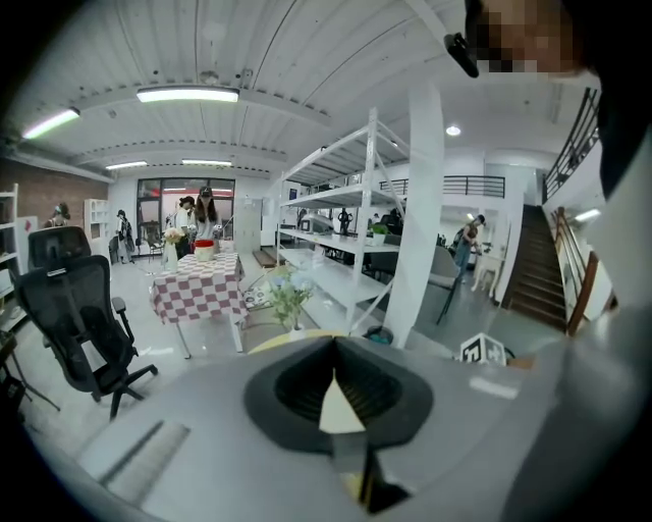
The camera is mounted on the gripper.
**Question:** Estimate the distance between the camera and the point at 417,185. (Unit: inches) Answer in a sentence.
**Answer:** Measured from the camera, the point at 417,185 is 41.3 inches away.

**Question:** Depth to the point at 422,236, please. (Unit: inches) Answer in a sentence.
**Answer:** The estimated depth of the point at 422,236 from the camera is 43.3 inches.

**Question:** Quick one: how much further out is the point at 278,162 than the point at 373,168? (Unit: inches) Answer in a sentence.
**Answer:** How much farther the point at 278,162 is than the point at 373,168 from the camera: 104.0 inches.

**Question:** I need to know: is the point at 252,344 nearer the camera than the point at 454,229 is? Yes or no?
**Answer:** yes

**Question:** How much distance lies between the point at 373,168 and the point at 417,185, point to point? (Unit: inches) Answer in a sentence.
**Answer:** The direct distance between the point at 373,168 and the point at 417,185 works out to 17.4 inches.

